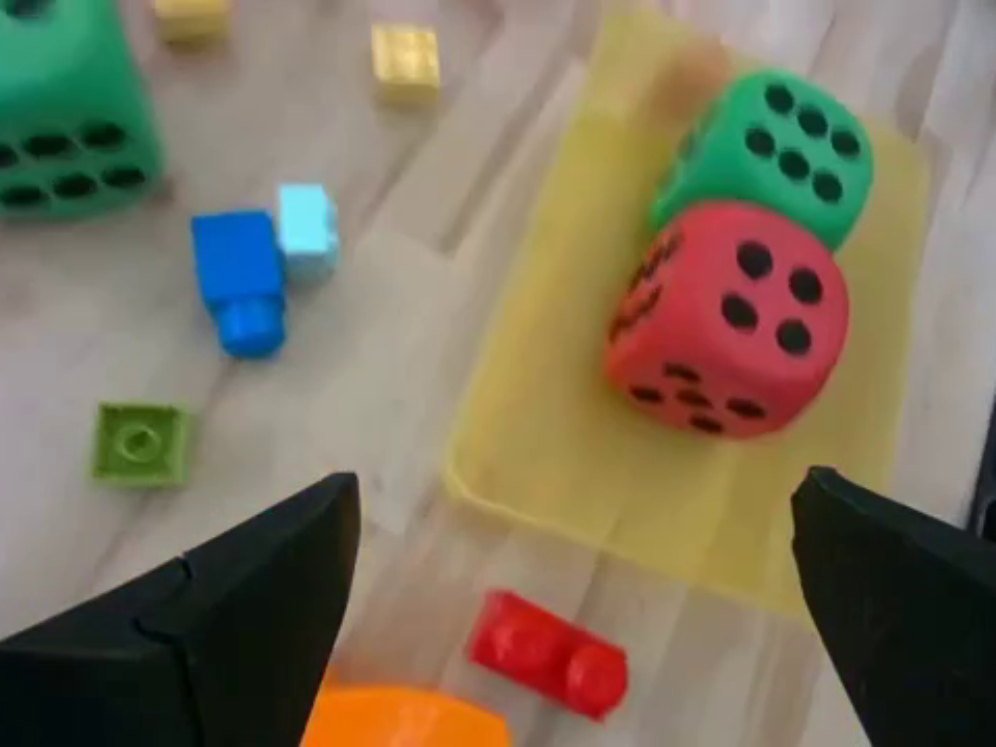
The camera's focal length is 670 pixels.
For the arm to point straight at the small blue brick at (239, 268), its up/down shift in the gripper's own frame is four millimetres up.
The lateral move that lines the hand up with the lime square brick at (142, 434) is one hundred fifty-six millimetres left.
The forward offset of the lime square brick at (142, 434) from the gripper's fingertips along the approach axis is one hundred forty-four millimetres.
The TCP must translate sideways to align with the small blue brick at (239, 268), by one hundred twenty-three millimetres left.
